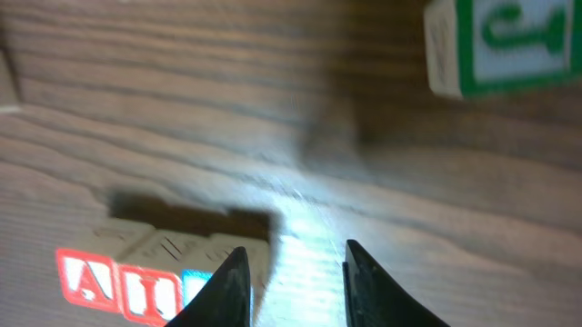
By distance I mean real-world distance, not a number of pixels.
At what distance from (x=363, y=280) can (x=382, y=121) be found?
68 millimetres

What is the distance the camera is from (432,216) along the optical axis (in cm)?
12.5

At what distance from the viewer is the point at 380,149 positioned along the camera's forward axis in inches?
4.79

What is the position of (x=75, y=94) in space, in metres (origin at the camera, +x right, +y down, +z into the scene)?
(-0.102, -0.033, 0.140)

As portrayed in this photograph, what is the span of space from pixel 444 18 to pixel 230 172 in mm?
100

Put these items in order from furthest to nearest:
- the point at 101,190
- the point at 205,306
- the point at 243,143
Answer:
1. the point at 101,190
2. the point at 243,143
3. the point at 205,306

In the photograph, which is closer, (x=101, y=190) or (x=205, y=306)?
(x=205, y=306)

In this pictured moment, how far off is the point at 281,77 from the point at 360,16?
0.04m

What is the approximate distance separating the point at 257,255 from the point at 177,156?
0.195 ft

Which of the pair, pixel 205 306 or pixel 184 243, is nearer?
pixel 205 306

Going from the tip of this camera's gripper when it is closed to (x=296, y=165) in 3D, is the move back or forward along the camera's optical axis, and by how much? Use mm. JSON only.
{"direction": "forward", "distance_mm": 35}

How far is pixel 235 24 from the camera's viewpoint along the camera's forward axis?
0.12 m

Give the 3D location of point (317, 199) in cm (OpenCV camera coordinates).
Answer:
(1.3, 1.7, 13.2)

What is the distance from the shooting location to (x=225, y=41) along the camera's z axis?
0.399ft

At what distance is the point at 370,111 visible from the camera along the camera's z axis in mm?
119

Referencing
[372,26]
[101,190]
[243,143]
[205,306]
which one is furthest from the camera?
[101,190]

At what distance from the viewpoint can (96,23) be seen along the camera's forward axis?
129 millimetres

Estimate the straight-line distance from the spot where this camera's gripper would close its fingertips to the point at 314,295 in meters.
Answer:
0.06

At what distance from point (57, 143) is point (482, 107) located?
0.20 metres

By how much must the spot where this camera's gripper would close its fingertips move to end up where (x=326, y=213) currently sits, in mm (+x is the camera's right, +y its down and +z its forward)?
(17, -11, 39)

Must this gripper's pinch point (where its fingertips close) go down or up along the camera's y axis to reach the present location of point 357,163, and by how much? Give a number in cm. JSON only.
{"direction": "up", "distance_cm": 3.4}

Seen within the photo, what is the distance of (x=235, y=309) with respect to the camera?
0.07 m

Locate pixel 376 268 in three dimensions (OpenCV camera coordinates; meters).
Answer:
(0.022, 0.027, 0.075)

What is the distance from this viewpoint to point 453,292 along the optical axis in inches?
5.22

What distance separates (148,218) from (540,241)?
0.585 feet

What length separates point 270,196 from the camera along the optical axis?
0.14 meters
